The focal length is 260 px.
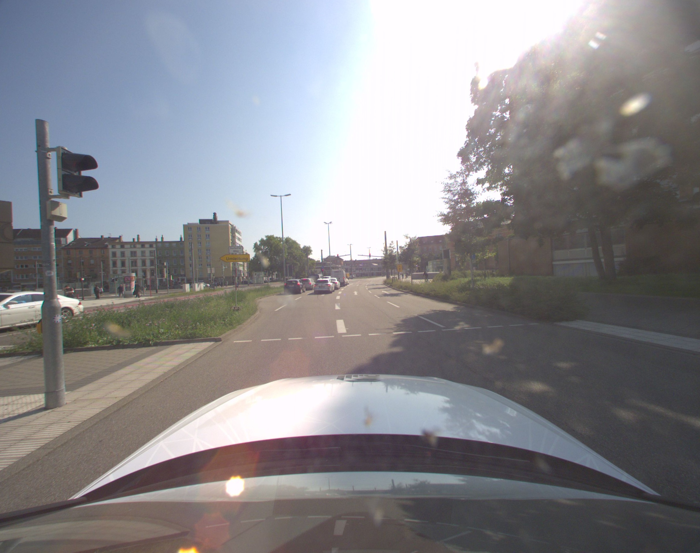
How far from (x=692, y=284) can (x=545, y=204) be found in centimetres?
702

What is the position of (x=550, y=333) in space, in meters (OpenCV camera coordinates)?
(4.83, 1.42, 6.48)

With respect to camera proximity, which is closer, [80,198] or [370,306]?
[80,198]

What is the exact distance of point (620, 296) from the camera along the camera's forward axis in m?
11.1

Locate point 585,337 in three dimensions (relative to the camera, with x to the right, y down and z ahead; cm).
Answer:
(528, 141, 599)

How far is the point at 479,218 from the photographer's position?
44.8ft

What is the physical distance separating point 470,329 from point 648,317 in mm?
4944

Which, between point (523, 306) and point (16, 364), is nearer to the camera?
point (16, 364)

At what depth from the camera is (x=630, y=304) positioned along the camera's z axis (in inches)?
365

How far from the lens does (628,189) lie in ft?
35.2

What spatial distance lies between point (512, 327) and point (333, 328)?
5.11 meters

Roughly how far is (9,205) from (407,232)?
29939 mm

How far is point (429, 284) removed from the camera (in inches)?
760

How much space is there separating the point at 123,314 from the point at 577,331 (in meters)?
12.3

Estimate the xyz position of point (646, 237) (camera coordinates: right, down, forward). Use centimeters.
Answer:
(2342, -296, 2104)

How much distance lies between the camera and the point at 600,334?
616 cm

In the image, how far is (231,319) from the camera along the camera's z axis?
848cm

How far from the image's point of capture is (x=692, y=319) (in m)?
6.70

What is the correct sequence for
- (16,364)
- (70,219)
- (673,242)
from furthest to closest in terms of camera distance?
1. (673,242)
2. (16,364)
3. (70,219)

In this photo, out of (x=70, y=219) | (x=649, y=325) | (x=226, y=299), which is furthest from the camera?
(x=226, y=299)

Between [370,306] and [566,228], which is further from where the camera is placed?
[566,228]

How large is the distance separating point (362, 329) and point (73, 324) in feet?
23.6

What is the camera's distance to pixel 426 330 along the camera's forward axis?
7264 millimetres
